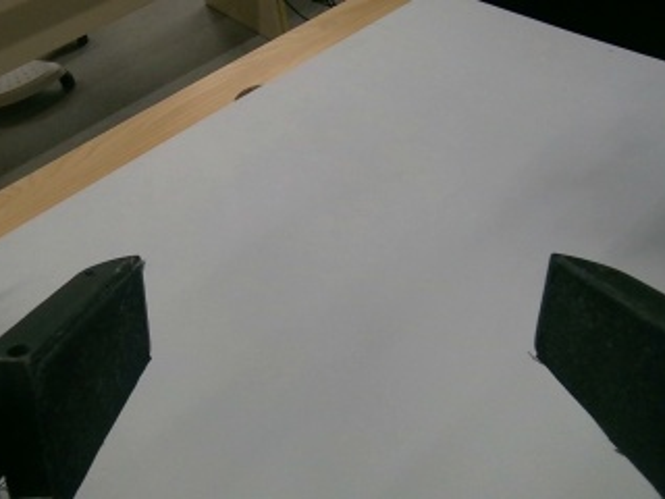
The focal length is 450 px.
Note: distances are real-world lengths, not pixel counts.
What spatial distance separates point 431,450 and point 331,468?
2.10 inches

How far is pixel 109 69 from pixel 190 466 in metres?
1.625

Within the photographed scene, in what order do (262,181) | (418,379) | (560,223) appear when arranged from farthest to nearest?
1. (262,181)
2. (560,223)
3. (418,379)

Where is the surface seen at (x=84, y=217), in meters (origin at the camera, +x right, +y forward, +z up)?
(-0.213, 0.370, 0.028)

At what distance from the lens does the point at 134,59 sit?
152.8 cm

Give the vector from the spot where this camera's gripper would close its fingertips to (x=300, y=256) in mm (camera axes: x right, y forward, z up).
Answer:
(-23, 208, 2)

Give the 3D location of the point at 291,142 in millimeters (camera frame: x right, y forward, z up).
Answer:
(-36, 394, 94)

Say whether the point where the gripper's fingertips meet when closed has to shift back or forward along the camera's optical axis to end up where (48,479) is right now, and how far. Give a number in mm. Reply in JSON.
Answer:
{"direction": "back", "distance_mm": 53}

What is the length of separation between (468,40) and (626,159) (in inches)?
7.70

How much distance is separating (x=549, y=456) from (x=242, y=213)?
0.253m

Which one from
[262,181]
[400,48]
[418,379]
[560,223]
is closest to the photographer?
[418,379]

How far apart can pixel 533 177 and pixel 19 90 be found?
1.561 metres

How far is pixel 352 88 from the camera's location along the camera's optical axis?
0.431 metres

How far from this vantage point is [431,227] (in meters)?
0.325

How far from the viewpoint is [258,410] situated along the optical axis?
26.1 cm

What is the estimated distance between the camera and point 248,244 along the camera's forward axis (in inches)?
13.13

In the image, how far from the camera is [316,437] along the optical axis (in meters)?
0.249

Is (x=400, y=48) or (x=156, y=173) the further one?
(x=400, y=48)

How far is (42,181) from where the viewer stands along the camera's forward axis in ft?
1.368

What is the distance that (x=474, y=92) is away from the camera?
0.406 m

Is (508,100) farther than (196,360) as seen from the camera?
Yes

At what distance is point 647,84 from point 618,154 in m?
0.090

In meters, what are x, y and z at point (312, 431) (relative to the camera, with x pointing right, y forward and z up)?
(-0.011, 0.251, -0.101)

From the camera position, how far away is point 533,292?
28.9cm

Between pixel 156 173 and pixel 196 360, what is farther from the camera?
pixel 156 173

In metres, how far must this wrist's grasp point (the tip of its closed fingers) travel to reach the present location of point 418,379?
0.171

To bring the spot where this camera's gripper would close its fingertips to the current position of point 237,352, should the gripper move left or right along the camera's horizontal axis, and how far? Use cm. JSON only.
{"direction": "left", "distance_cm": 6.0}
